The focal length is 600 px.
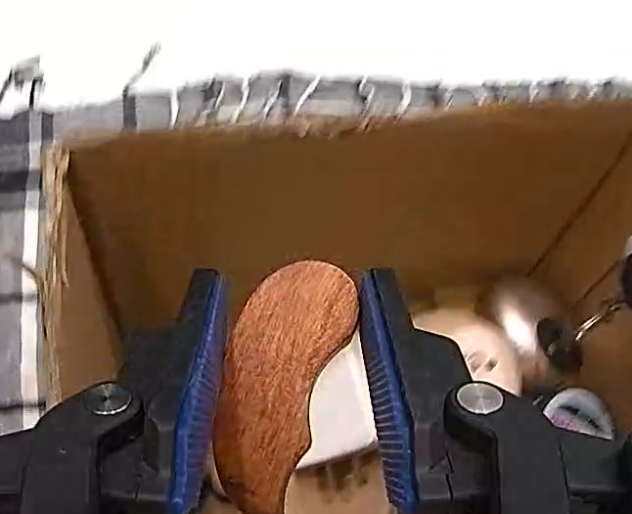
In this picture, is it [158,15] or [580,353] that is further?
[158,15]

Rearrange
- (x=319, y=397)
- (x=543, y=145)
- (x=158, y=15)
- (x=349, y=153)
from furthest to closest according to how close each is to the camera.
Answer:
(x=158, y=15) → (x=319, y=397) → (x=543, y=145) → (x=349, y=153)

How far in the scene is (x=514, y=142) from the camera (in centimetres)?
21.4

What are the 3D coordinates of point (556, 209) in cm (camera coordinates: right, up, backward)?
(11.4, 1.9, -27.0)

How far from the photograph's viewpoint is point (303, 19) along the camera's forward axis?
0.433 metres

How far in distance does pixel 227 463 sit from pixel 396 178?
0.434 feet

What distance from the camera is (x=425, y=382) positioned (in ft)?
0.307

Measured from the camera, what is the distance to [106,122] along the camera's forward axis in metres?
0.355

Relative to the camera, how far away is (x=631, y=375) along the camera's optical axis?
25.9cm

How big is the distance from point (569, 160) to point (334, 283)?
0.156 m

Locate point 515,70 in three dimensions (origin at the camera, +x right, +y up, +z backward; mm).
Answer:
(158, 140, -437)

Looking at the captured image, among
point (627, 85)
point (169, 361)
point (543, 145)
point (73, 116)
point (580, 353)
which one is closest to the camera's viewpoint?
point (169, 361)

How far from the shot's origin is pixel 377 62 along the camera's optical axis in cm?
41.9

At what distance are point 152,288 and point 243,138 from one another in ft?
0.306

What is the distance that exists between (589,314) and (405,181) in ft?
0.462

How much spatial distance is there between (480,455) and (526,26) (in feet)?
1.573

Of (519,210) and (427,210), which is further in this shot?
(519,210)

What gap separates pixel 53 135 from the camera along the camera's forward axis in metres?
0.343

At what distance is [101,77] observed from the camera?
374mm

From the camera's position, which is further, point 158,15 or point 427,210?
point 158,15

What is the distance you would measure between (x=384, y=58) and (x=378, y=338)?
1.174 ft

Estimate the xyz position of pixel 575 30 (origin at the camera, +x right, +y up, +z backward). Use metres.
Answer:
(0.240, 0.195, -0.482)

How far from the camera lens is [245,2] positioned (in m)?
0.434
